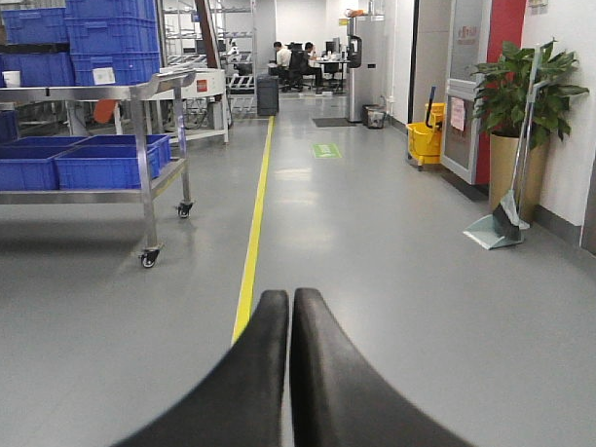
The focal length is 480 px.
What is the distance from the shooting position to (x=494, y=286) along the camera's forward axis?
2084mm

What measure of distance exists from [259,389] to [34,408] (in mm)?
1713

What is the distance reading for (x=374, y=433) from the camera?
0.063 m

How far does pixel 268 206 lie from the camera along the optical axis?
3.178m

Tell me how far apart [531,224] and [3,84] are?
112.07 inches

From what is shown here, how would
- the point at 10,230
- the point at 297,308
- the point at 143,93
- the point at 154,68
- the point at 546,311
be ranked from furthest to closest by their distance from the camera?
1. the point at 10,230
2. the point at 154,68
3. the point at 143,93
4. the point at 546,311
5. the point at 297,308

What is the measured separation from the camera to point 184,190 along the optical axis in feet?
10.280

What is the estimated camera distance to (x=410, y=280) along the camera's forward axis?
213.9cm

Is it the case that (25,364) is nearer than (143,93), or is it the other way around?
(25,364)

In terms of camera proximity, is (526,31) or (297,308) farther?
(526,31)

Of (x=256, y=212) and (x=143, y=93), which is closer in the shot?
(x=143, y=93)

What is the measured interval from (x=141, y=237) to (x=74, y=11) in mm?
1233

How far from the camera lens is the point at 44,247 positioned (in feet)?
8.772

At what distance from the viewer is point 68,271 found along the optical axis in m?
2.396

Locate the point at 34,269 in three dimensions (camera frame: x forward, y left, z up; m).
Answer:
(2.424, 1.317, -0.228)

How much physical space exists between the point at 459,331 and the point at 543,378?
0.314 meters

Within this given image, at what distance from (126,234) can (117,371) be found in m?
1.324

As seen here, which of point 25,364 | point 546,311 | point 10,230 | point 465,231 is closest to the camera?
point 25,364

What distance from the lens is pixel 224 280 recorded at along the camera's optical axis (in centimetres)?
227.8

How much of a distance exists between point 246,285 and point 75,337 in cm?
72.8

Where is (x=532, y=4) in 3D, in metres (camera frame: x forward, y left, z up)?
(2.920, -1.422, 1.335)

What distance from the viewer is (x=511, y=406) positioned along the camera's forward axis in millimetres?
1417

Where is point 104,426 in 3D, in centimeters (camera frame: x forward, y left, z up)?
(143.0, 56.2, -58.9)
